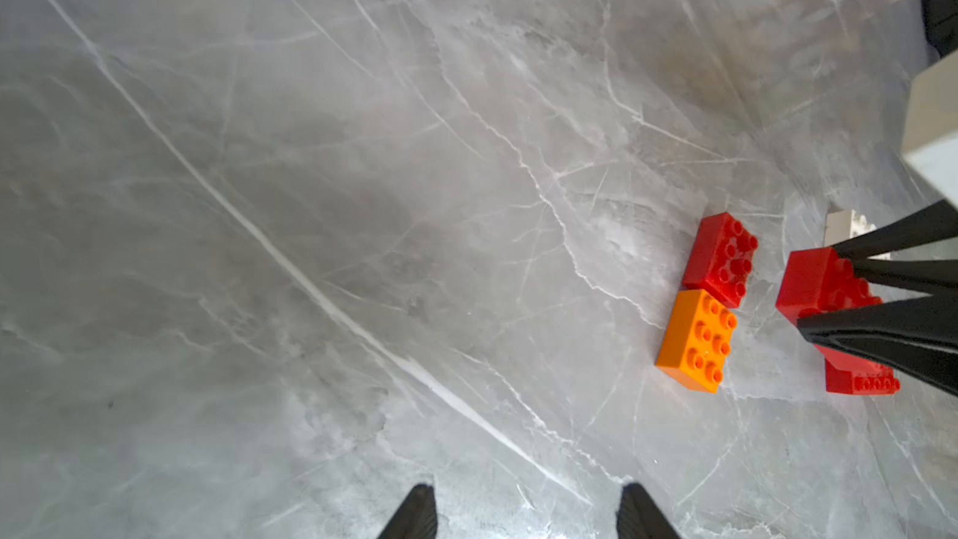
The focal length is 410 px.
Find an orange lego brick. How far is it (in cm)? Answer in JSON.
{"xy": [697, 341], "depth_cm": 23.6}
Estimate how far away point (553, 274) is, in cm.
21.8
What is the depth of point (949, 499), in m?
0.406
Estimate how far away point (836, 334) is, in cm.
18.8
